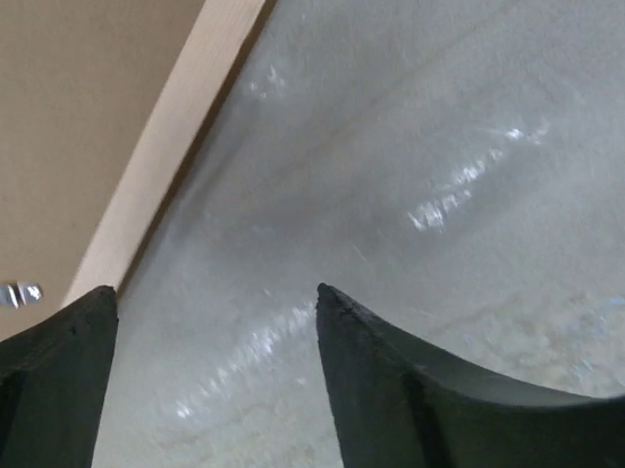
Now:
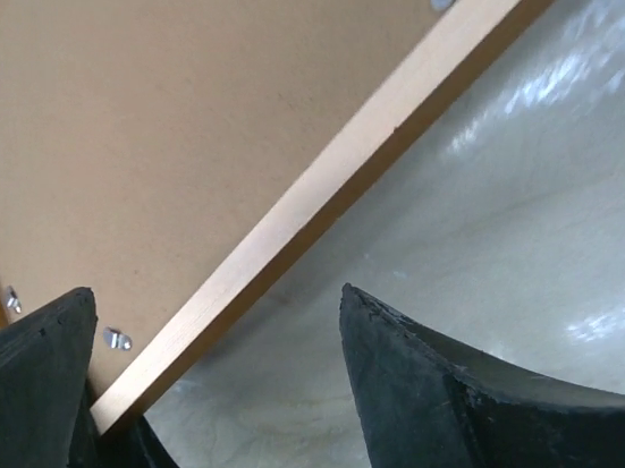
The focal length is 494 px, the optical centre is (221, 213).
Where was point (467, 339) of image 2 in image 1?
[376, 295]
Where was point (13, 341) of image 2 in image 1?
on the gripper
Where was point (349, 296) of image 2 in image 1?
on the gripper
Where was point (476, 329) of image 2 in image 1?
[385, 277]
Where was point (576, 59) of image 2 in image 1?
out of view
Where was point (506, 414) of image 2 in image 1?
on the gripper
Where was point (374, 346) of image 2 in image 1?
on the gripper
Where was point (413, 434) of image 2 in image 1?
on the gripper
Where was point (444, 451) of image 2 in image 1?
on the gripper
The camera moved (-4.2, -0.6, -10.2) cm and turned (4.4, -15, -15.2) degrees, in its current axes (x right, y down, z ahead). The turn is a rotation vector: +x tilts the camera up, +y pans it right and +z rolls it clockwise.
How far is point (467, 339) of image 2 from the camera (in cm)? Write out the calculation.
Match in image 1: (376, 295)
Lens distortion: small
Without the rotation = (376, 295) rotated by (-4.4, 15, 15.2) degrees = (500, 409)
Shift in y = 409 - 339 = 70 px
Pixels from centre = 409 - 213 = 196 px
Depth = (focal length * move down - pixels from centre * move ahead) / shift = (494 * (-0.6) - 196 * (-10.2)) / 70 = (-296.4 - (-1999.2)) / 70 = 1702.8 / 70 = 24.3 cm
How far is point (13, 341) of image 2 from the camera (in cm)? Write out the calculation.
Match in image 1: it moves with the camera, so can't triangulate
Depth by eye ~ 9.6 cm
